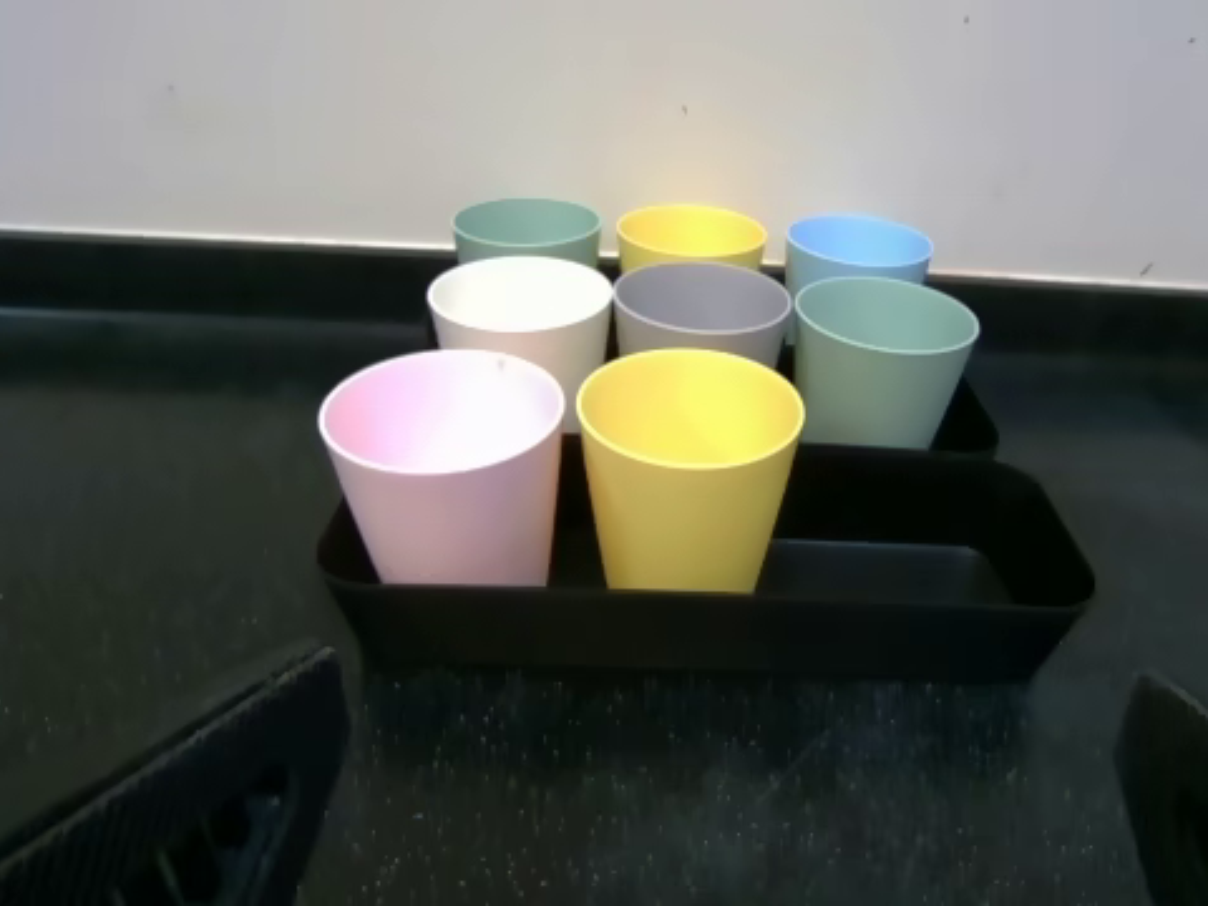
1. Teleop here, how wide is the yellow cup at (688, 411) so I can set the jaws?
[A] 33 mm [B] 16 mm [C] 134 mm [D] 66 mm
[D]
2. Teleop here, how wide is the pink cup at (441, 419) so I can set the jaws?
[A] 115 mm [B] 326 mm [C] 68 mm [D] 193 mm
[C]
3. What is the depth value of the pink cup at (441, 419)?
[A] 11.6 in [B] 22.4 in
[A]
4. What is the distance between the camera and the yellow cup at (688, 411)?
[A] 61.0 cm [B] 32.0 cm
[B]
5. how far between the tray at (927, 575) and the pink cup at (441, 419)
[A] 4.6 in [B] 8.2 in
[B]
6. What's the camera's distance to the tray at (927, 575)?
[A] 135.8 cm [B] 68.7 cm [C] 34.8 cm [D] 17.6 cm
[C]
